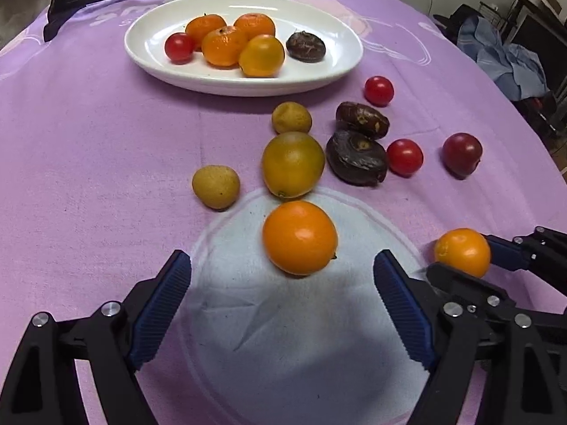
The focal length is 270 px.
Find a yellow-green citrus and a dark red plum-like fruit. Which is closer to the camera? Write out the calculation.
Yellow-green citrus: pixel (292, 165), depth ≈ 15.1 cm
Dark red plum-like fruit: pixel (462, 153), depth ≈ 19.4 cm
Comparison: 15.1 < 19.4
Answer: yellow-green citrus
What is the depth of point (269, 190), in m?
0.16
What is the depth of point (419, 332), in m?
0.07
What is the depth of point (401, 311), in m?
0.08
